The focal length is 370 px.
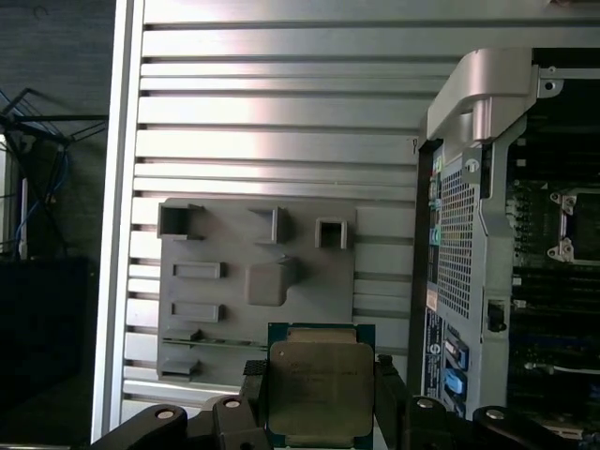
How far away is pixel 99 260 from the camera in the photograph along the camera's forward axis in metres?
1.34

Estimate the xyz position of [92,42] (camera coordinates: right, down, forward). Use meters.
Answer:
(-0.779, -0.704, 1.391)

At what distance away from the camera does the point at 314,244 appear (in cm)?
40.7

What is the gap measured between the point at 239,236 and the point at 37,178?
4.307ft

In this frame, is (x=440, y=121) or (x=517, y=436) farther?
(x=440, y=121)

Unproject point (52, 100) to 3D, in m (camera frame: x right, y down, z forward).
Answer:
(-0.937, -0.487, 1.400)

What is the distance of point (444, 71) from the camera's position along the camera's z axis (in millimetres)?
401

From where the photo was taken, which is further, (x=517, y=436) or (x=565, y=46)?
(x=565, y=46)

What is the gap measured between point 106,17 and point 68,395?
1.41 meters

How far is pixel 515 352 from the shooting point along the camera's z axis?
1.057 ft

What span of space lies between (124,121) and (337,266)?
30.8 cm

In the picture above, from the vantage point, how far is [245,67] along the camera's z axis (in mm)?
427

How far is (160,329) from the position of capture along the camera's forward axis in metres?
0.42

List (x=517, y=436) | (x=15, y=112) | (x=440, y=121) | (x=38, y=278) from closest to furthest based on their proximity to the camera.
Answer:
1. (x=517, y=436)
2. (x=440, y=121)
3. (x=38, y=278)
4. (x=15, y=112)

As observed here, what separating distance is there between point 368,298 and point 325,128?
7.60 inches

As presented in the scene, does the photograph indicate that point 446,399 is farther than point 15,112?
No

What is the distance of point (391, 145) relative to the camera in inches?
15.99

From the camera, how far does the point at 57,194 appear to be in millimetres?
1375

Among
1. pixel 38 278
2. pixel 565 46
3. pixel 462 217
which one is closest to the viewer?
pixel 462 217

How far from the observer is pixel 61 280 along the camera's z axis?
4.004 ft

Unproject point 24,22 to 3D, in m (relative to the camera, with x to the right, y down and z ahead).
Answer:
(-1.063, -0.805, 1.433)

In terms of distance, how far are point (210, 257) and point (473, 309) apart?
27.7 cm

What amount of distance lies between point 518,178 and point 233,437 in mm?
378
